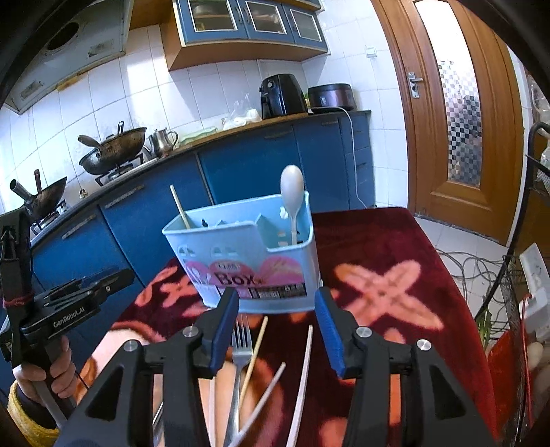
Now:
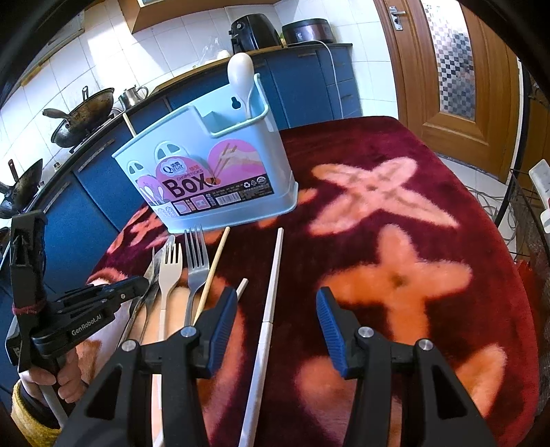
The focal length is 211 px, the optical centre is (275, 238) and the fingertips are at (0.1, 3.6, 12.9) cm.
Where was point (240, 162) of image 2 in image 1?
[286, 273]
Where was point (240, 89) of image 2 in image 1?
[290, 204]
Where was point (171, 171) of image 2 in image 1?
[224, 267]
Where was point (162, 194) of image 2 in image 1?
[208, 279]
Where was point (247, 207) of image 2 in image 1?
[282, 302]
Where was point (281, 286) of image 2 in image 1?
[311, 372]
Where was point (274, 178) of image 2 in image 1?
[310, 285]
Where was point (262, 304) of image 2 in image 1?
[297, 384]
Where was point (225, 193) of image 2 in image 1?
[267, 290]
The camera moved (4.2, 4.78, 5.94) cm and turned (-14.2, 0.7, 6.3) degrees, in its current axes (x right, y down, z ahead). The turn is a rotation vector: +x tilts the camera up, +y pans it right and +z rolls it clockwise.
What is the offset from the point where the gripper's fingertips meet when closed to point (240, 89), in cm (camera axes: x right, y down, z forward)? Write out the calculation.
Match in image 1: (290, 204)
Lens distortion: too large to triangulate
Depth by eye ≈ 16.9 cm
Right of the camera ≈ -3.5 cm
Down from the camera ≈ -14.8 cm
From the fingertips = (right, down, depth) − fingertips = (-3.5, -14.8, 16.9) − (0.1, 3.6, 12.9) = (-3.6, -18.4, 4.0) cm
Would closing now pinch that exact spot? no
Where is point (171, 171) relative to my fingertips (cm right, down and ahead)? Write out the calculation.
Match in image 1: (224, 267)
Lens distortion: too large to triangulate
Depth by eye ≈ 18.8 cm
Right of the camera ≈ -10.6 cm
Down from the camera ≈ -6.9 cm
From the fingertips = (right, down, depth) − fingertips = (-10.6, -6.9, 18.8) − (0.1, 3.6, 12.9) = (-10.7, -10.5, 5.9) cm
Would closing now pinch that exact spot? no
